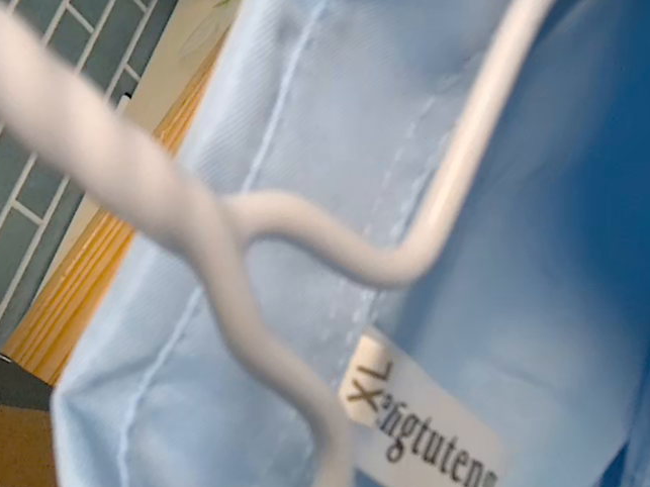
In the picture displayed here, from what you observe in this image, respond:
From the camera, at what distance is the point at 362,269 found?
0.063m

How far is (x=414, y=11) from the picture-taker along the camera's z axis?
2.73 inches

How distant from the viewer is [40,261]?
63.9cm

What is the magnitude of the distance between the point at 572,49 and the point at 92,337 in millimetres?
58

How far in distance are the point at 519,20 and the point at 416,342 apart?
1.37 inches

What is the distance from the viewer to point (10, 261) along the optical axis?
61.3 cm

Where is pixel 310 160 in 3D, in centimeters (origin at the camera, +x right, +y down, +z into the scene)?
(-0.2, -0.7, 6.6)

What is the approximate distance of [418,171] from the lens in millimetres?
72

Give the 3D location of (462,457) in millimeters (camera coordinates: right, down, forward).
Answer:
(17, 26, 89)

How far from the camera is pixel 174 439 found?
0.207ft

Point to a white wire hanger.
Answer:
(311,244)

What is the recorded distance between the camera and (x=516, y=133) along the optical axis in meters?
0.083

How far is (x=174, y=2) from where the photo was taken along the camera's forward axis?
769 mm
